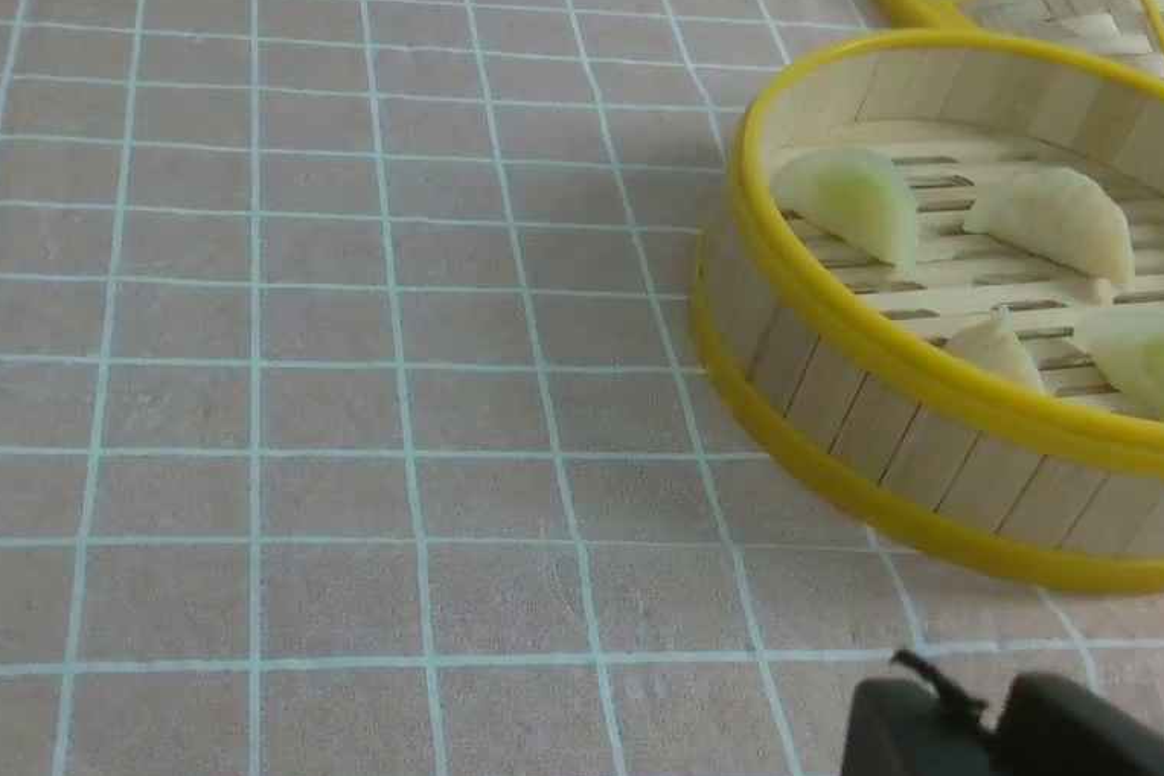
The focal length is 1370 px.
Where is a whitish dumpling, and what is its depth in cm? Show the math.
Position in the image: (1047, 209)
Edges: (1045, 257), (1078, 173)
Size in the image = sqrt((1078 - 1045)**2 + (257 - 173)**2) = 90 px
Real size ~ 3.1 cm
Depth = focal length * real size / size in the image = 1370 * 3.1 / 90 = 47.2 cm
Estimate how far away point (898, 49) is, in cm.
52.4
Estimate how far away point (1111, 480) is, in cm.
39.5
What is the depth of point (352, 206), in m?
0.52
